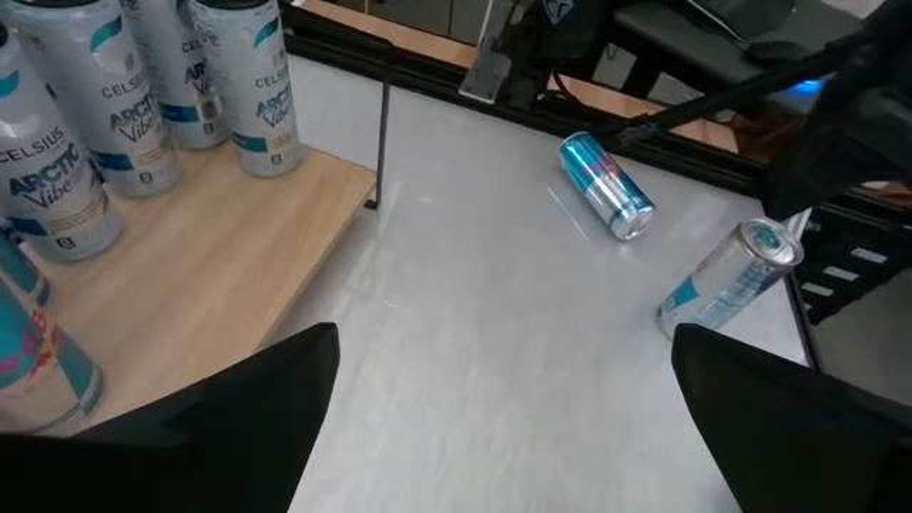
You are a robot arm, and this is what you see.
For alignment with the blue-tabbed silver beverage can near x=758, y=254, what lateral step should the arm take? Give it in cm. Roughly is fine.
Right by 22 cm
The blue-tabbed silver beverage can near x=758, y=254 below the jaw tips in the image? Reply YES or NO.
NO
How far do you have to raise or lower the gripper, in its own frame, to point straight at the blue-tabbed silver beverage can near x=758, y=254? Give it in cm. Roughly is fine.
Down by 6 cm
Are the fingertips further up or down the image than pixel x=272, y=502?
Up
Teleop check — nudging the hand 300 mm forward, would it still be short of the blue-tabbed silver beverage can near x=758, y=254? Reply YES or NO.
NO
